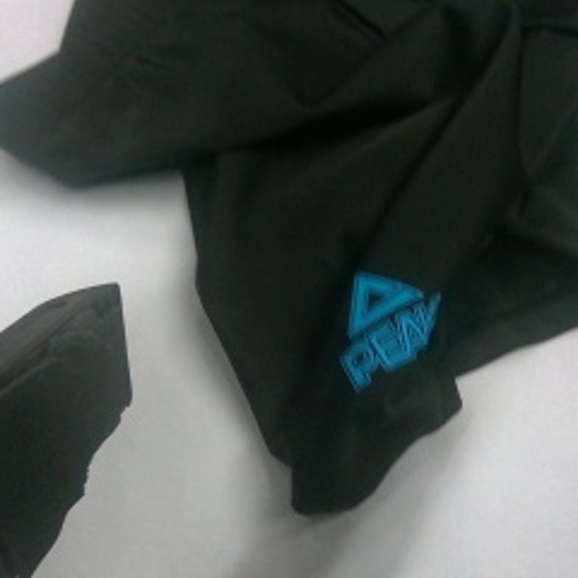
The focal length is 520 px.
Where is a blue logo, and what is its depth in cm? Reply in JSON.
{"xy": [393, 316], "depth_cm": 13.6}
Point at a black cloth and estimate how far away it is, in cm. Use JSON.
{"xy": [367, 124], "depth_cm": 20.3}
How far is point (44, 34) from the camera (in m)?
0.232
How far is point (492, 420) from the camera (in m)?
0.179
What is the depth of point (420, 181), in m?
0.159
